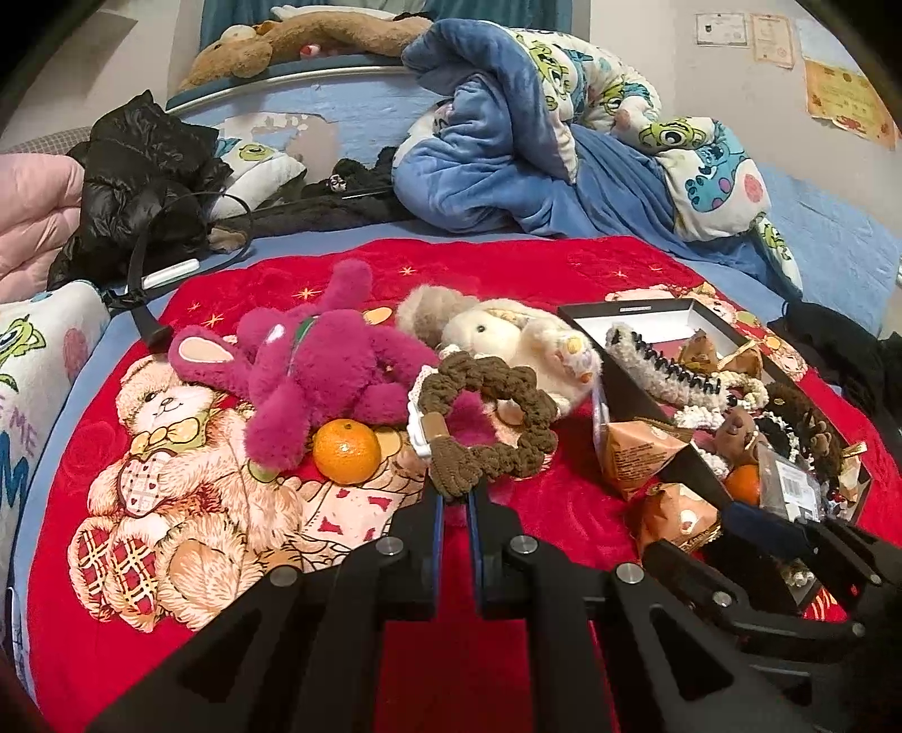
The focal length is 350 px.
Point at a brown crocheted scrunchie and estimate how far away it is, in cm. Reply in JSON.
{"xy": [455, 469], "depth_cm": 10.6}
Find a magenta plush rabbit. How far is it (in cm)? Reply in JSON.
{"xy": [311, 365], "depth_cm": 19.0}
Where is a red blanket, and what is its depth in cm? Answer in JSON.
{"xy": [455, 672], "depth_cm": 10.8}
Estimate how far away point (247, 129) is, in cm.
72.2
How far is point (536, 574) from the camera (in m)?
0.068
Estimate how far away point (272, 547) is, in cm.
14.5
